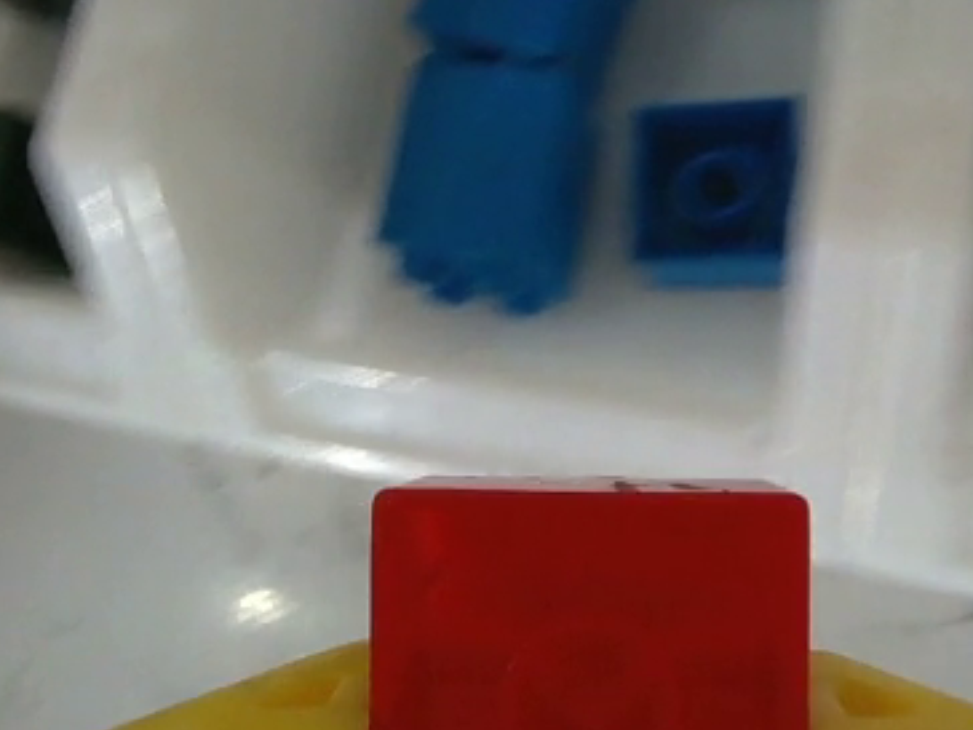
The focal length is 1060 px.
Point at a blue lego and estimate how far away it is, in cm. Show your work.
Position in the image: (717, 164)
Edges: (716, 102), (716, 284)
Apparent size = 284 - 102 = 182 px
Physical size ≈ 3.4 cm
Depth = focal length × physical size / apparent size = 1060 × 3.4 / 182 = 19.8 cm
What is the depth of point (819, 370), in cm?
14.4
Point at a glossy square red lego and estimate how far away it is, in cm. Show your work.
Position in the image: (592, 659)
Edges: (372, 707), (805, 707)
Apparent size = 805 - 372 = 433 px
Physical size ≈ 2.8 cm
Depth = focal length × physical size / apparent size = 1060 × 2.8 / 433 = 6.9 cm
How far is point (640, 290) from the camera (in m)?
0.216
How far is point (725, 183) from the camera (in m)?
0.195
